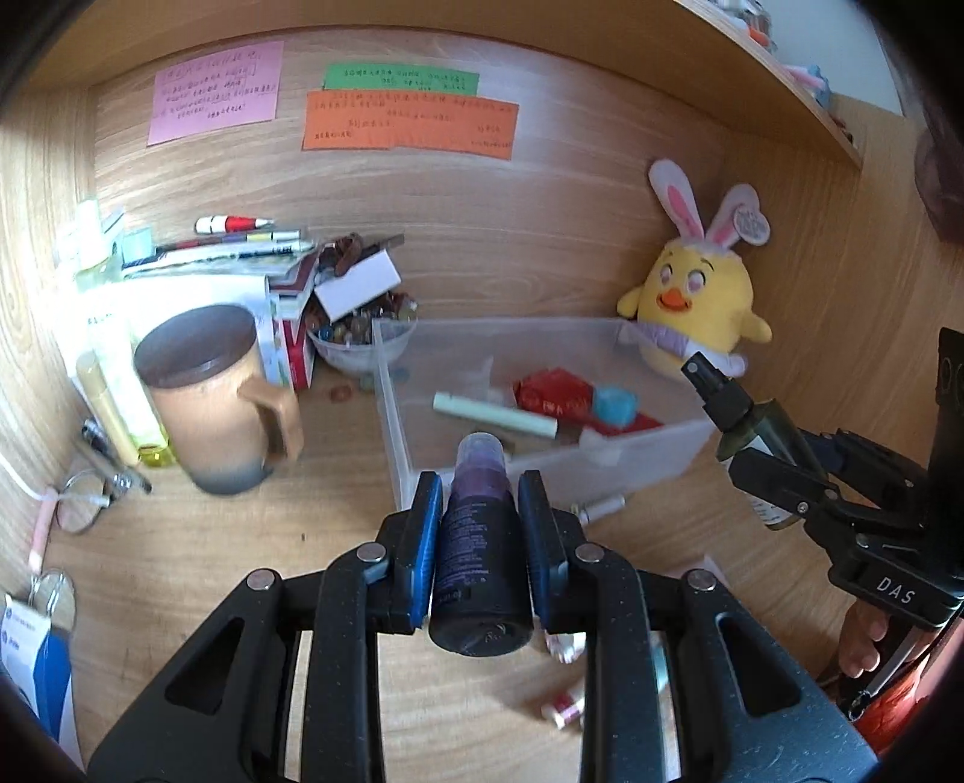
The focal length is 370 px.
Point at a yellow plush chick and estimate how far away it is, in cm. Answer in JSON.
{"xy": [699, 302], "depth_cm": 35.2}
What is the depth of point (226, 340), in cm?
17.9
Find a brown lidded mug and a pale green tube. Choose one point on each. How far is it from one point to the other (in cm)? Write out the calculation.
Brown lidded mug: at (211, 398), depth ≈ 16.9 cm
Pale green tube: at (494, 414), depth ≈ 31.1 cm
Gap across the image ≈ 16.4 cm
Depth gap = 31.1 - 16.9 = 14.2 cm
Straight-line distance = sqrt(gap across the image^2 + depth gap^2) = sqrt(16.4^2 + 14.2^2) = 21.7 cm
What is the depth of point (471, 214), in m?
0.360
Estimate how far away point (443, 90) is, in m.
0.267
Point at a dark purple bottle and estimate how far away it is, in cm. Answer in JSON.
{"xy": [479, 561], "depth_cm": 8.5}
